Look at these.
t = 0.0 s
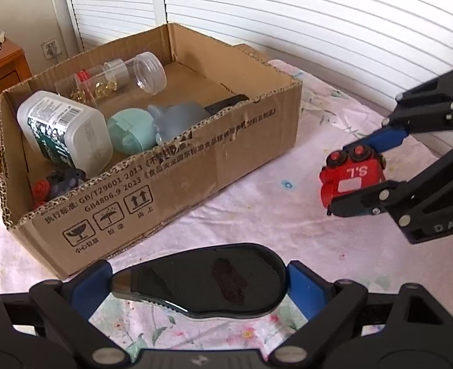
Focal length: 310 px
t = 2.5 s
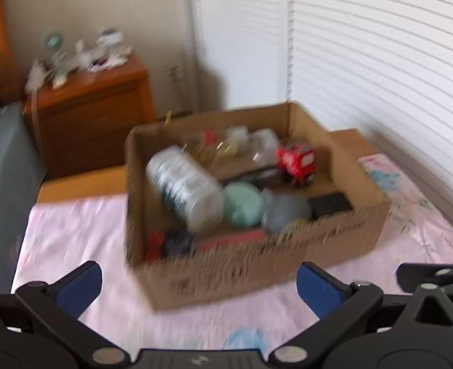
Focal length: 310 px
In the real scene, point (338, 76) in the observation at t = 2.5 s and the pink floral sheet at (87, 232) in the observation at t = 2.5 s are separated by 59.8 centimetres, point to point.
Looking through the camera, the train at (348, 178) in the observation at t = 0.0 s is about 21.2 centimetres away.
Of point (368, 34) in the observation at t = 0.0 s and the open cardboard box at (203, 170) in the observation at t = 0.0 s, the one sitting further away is point (368, 34) in the observation at t = 0.0 s.
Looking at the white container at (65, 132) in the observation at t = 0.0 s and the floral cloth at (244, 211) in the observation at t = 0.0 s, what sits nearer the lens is the white container.
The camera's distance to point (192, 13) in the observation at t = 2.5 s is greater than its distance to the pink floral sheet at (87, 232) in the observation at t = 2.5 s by 98.0 centimetres.
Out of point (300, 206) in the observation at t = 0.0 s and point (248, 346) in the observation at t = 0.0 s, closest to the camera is point (248, 346) in the observation at t = 0.0 s.
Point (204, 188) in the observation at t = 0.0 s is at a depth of 25.0 centimetres.
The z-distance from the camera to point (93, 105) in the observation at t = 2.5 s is 101.9 centimetres.
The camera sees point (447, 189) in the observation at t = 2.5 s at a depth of 45.4 centimetres.
